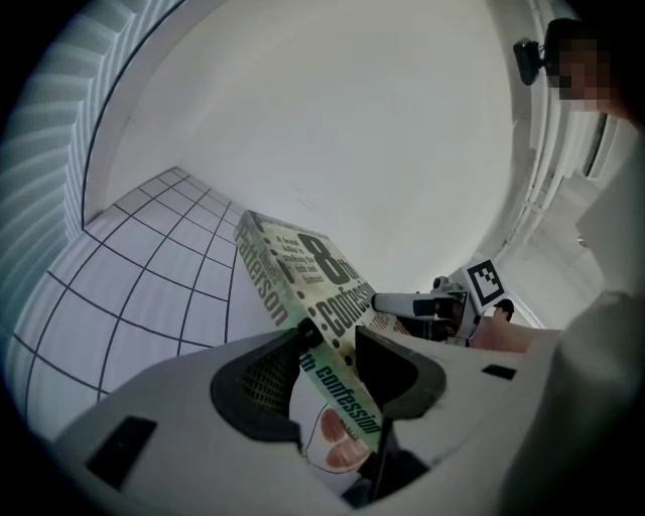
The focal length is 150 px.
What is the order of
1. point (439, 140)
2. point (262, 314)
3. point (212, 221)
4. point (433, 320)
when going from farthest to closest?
1. point (439, 140)
2. point (212, 221)
3. point (262, 314)
4. point (433, 320)

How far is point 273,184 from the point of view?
1.312ft

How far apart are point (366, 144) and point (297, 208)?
298 millimetres

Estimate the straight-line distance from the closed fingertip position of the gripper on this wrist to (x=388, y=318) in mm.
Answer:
109

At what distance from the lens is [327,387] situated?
0.084 meters

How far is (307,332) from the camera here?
94 mm

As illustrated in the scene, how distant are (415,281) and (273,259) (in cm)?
143.9

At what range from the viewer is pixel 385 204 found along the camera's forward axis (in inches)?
22.58

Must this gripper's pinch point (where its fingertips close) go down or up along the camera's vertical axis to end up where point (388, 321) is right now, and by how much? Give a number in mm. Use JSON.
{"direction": "down", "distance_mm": 30}

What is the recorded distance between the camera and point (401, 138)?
0.412m

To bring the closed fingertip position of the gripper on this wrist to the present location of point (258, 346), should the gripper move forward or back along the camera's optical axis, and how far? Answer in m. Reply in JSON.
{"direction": "back", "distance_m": 0.050}

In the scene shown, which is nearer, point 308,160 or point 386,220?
point 308,160

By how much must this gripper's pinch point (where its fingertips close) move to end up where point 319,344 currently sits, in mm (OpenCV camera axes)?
(-11, 4, -18)

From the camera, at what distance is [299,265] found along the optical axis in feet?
0.391

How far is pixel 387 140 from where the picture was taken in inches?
16.03

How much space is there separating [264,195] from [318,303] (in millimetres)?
405

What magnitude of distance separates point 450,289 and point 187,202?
0.473m

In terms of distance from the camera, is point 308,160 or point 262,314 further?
point 308,160

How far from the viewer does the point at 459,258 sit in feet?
4.698

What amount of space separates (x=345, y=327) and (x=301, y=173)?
424 millimetres

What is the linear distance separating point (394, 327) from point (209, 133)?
0.537 meters

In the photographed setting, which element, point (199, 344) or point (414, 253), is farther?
point (414, 253)

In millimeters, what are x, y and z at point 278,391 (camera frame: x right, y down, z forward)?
(-23, 69, 61)

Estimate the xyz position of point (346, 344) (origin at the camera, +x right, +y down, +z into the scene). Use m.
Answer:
(0.016, 0.065, 0.102)

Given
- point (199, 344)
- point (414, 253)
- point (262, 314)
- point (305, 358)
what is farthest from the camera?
point (414, 253)

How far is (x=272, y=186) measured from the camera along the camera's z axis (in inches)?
15.84

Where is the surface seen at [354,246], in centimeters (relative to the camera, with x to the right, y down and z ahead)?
(13.3, -4.5, 66.3)
